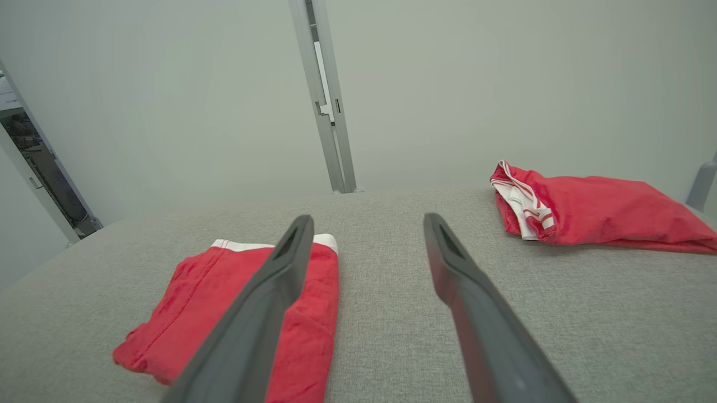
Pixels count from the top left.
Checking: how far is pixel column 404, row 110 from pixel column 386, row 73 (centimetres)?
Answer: ~10 cm.
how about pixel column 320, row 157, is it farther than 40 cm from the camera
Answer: Yes.
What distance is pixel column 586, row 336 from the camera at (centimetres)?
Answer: ~21 cm.
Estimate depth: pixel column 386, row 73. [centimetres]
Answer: ~67 cm.
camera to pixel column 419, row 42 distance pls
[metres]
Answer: ~0.63 m.
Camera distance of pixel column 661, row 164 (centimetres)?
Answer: ~68 cm.
